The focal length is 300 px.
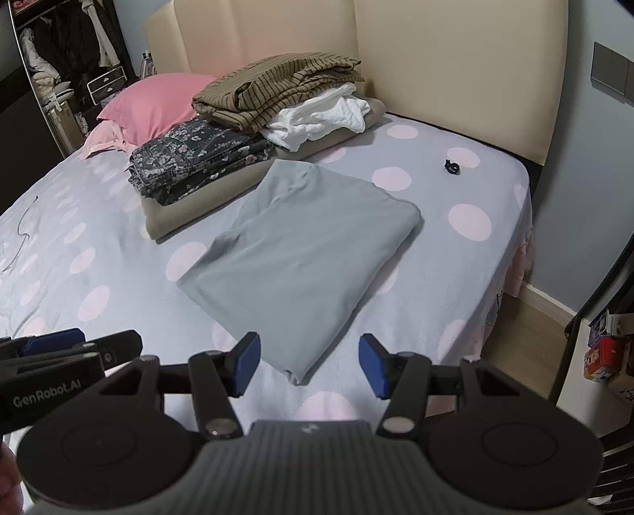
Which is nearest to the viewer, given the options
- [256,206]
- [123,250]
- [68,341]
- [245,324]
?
[68,341]

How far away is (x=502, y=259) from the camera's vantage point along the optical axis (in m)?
0.370

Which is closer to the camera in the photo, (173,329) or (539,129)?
(173,329)

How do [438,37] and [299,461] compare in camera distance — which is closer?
[299,461]

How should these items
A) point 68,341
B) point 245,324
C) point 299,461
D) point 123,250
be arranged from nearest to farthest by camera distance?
point 299,461
point 68,341
point 245,324
point 123,250

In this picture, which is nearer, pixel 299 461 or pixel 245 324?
pixel 299 461

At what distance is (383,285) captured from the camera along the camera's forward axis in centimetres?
33.7

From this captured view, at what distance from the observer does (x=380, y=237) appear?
13.71 inches

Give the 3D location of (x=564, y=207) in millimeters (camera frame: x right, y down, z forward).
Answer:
(600, -127, 543)

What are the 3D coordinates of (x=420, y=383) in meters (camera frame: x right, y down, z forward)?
(0.029, 0.034, 0.075)

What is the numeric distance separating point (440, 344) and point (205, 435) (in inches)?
11.33

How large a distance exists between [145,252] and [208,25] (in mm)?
959

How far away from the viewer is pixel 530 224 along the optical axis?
53.9 cm

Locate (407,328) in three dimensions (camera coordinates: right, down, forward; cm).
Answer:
(9.4, 7.3, 29.8)

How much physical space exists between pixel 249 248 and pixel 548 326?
90.2cm

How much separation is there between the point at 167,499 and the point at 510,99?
0.668 m

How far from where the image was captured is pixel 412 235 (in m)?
0.383

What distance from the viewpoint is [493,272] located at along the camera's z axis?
0.347 m

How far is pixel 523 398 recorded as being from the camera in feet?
0.188

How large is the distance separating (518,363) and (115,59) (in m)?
2.966

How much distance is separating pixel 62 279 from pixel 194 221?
0.308 metres

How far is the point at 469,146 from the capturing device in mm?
535

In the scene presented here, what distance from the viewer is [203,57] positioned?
38.75 inches
